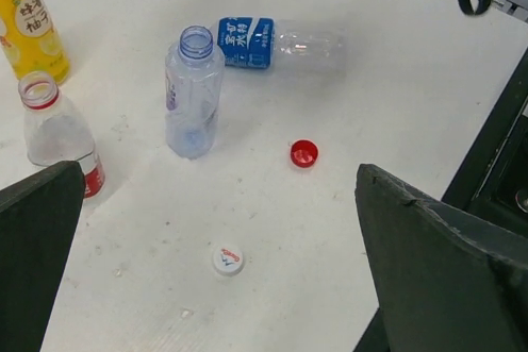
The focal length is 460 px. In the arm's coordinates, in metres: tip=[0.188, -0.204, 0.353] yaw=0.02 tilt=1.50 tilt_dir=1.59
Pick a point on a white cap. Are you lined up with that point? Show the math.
White cap: at (228, 260)
Where the gripper would land if lowered straight down: (210, 348)
Gap right in the picture: about 0.015 m
Gap up in the picture: about 0.083 m
Picture right, in the arm's axes = (cos(yaw), sin(yaw)) = (cos(0.02), sin(0.02)) = (1.000, 0.020)
Picture up, in the arm's axes = (-sin(yaw), cos(yaw)) = (-0.020, 1.000)
Move = gap right * picture right + gap up * picture up = 0.015 * (1.000, 0.020) + 0.083 * (-0.020, 1.000) = (0.013, 0.083) m
New position = tip + move = (0.188, -0.204) + (0.013, 0.083) = (0.201, -0.121) m
Length of the move = sqrt(0.013^2 + 0.083^2) = 0.084 m
Lined up (within 0.02 m)? 0.084 >= 0.02, so no
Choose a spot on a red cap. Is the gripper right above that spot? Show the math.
Red cap: at (303, 151)
Where the gripper would land if lowered straight down: (210, 348)
Gap right in the picture: about 0.102 m
Gap up in the picture: about 0.214 m
Picture right, in the arm's axes = (cos(yaw), sin(yaw)) = (cos(0.02), sin(0.02)) = (1.000, 0.020)
Picture up, in the arm's axes = (-sin(yaw), cos(yaw)) = (-0.020, 1.000)
Move = gap right * picture right + gap up * picture up = 0.102 * (1.000, 0.020) + 0.214 * (-0.020, 1.000) = (0.098, 0.216) m
New position = tip + move = (0.188, -0.204) + (0.098, 0.216) = (0.286, 0.012) m
Length of the move = sqrt(0.098^2 + 0.216^2) = 0.237 m
Lined up (within 0.02 m)? 0.237 >= 0.02, so no
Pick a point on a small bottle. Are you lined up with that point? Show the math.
Small bottle: at (55, 129)
Where the gripper would land if lowered straight down: (210, 348)
Gap right in the picture: about -0.145 m
Gap up in the picture: about 0.155 m
Picture right, in the arm's axes = (cos(yaw), sin(yaw)) = (cos(0.02), sin(0.02)) = (1.000, 0.020)
Picture up, in the arm's axes = (-sin(yaw), cos(yaw)) = (-0.020, 1.000)
Move = gap right * picture right + gap up * picture up = -0.145 * (1.000, 0.020) + 0.155 * (-0.020, 1.000) = (-0.148, 0.152) m
New position = tip + move = (0.188, -0.204) + (-0.148, 0.152) = (0.040, -0.052) m
Length of the move = sqrt((-0.148)^2 + 0.152^2) = 0.212 m
Lined up (within 0.02 m)? 0.212 >= 0.02, so no
